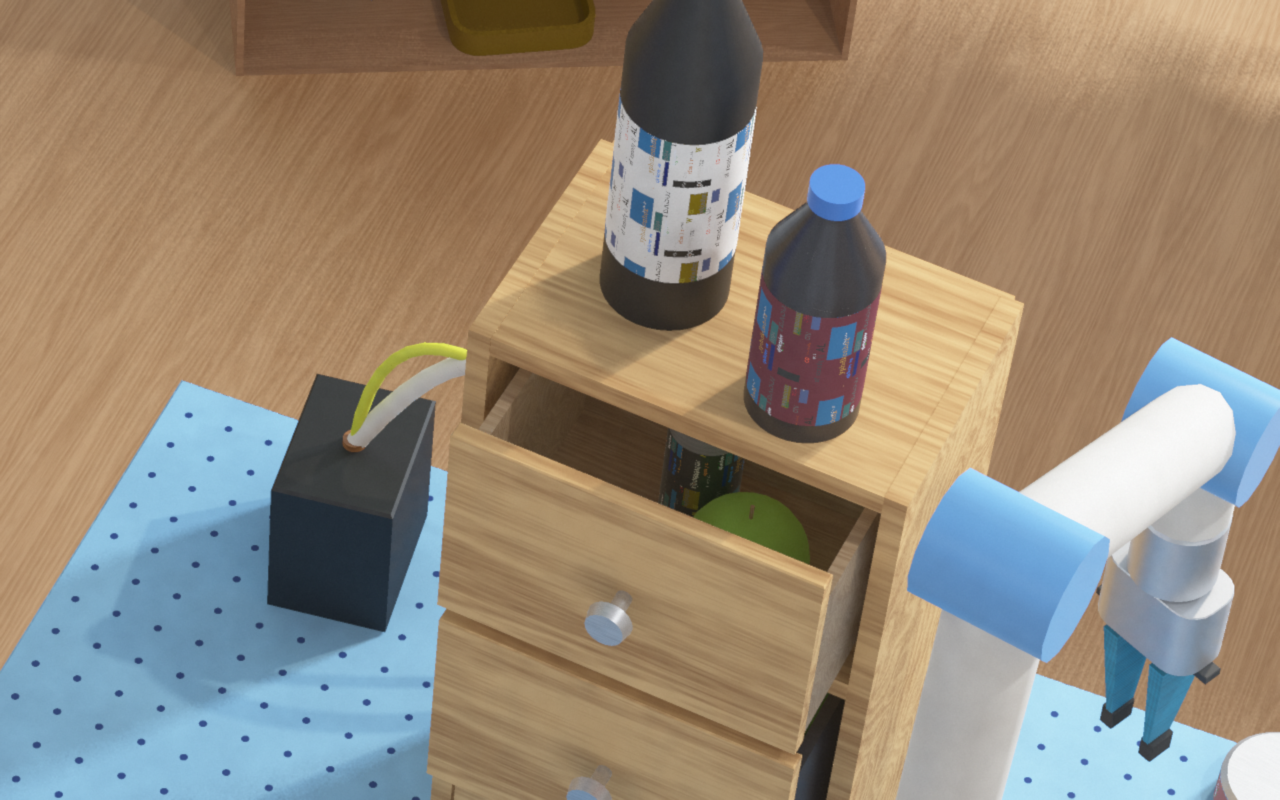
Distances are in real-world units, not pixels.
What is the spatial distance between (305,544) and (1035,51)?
6.123ft

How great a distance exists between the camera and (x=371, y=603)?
301.1 cm

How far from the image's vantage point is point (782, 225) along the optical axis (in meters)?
2.407

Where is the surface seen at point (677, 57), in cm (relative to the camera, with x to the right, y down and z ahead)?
(2.0, -18.5, 238.4)

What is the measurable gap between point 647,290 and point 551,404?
0.148m

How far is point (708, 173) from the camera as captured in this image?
2.438m

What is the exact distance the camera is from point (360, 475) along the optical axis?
9.717 ft

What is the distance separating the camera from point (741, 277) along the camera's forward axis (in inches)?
100.90

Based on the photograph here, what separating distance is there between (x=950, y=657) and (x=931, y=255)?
2.382 m

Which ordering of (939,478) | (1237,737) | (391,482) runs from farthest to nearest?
(1237,737)
(391,482)
(939,478)

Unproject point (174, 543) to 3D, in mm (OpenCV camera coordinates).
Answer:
(-324, 100, 3070)

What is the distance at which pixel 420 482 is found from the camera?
9.945 ft

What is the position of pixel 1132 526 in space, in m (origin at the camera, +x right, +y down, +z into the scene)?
(0.242, 0.062, 2.168)

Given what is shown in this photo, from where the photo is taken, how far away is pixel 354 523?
295.3cm

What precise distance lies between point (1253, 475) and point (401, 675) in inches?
32.61

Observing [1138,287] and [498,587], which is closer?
[498,587]

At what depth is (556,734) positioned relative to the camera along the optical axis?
8.657 ft

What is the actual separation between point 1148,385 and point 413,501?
2.626 ft

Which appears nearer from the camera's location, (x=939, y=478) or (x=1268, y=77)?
(x=939, y=478)

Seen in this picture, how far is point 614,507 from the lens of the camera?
8.084 feet

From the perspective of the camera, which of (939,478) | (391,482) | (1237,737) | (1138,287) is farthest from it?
(1138,287)

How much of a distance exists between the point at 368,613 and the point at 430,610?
51mm

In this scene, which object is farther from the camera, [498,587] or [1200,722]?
[1200,722]
